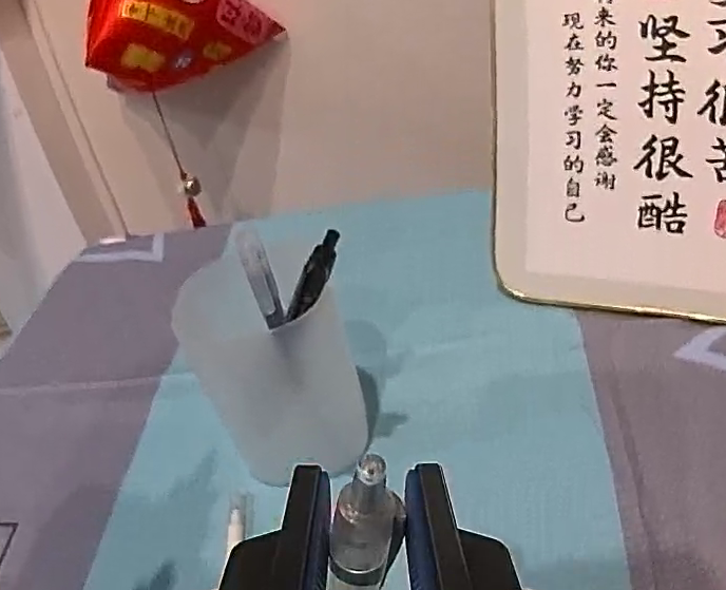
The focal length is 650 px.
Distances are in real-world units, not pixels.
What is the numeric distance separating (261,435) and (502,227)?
0.607ft

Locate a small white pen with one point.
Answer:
(240,522)

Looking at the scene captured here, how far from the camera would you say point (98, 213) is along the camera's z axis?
79.6cm

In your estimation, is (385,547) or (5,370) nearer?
(385,547)

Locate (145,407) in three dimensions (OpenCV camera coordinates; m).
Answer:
(-0.132, 0.068, 0.375)

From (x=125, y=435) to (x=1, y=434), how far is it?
0.343 feet

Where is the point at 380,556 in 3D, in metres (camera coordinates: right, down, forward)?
(0.003, 0.046, 0.109)

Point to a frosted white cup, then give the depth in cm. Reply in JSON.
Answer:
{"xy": [274, 377], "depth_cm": 26.5}

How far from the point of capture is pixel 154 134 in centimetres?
73.8

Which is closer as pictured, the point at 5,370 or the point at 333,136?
the point at 5,370

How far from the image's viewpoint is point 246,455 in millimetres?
303

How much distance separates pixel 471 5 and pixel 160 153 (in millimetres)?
403

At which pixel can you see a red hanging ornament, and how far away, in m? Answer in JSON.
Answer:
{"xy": [171, 18], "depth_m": 0.534}

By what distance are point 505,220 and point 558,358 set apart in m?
0.088

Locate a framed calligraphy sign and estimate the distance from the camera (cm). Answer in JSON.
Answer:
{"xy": [658, 112], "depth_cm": 31.5}

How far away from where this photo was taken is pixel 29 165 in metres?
0.713

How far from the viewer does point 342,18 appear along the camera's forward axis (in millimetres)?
623

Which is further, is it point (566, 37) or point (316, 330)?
point (566, 37)

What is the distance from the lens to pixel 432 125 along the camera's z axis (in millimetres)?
681

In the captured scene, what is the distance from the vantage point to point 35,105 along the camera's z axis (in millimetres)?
683

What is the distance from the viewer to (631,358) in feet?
1.050
